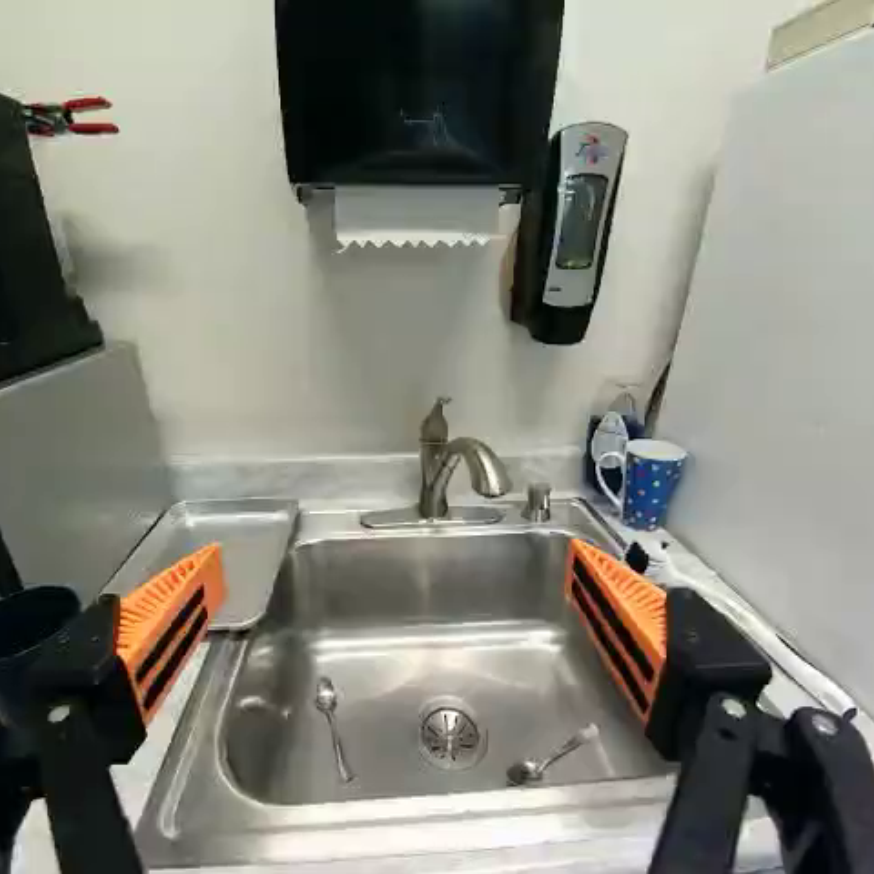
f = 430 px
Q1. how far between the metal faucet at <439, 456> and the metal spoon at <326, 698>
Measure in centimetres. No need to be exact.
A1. Just about 43 cm.

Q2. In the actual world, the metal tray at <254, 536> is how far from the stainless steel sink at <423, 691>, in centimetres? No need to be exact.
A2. Around 38 cm, point to point.

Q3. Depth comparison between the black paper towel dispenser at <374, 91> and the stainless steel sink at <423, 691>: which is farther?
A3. It's the stainless steel sink.

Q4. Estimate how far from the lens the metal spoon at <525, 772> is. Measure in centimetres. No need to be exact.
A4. I'd say 60 cm.

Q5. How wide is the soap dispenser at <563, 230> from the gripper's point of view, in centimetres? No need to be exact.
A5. Something like 13 cm.

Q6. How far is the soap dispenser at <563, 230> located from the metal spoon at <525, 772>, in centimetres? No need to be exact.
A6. My estimate is 77 cm.

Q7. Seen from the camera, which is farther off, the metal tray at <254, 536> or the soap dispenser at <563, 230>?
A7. My answer is the metal tray.

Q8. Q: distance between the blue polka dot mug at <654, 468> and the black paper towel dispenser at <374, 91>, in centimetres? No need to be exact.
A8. About 65 cm apart.

